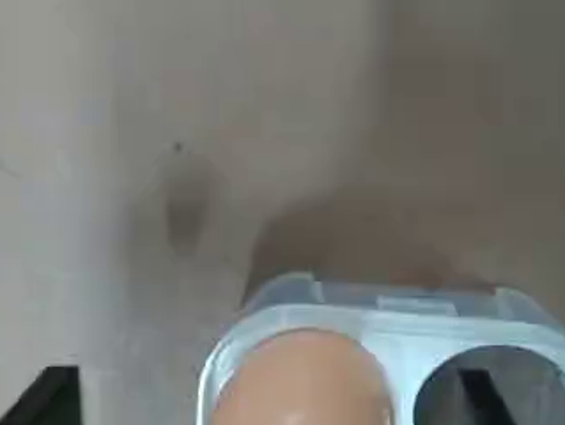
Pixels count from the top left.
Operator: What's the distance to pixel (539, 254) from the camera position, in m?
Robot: 0.195 m
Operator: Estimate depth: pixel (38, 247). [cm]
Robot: 20.7 cm
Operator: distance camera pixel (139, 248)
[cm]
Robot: 20.5 cm
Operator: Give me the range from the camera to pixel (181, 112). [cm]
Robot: 19.5 cm
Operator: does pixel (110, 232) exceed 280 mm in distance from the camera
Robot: no
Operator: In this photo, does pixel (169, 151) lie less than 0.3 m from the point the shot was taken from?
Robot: yes
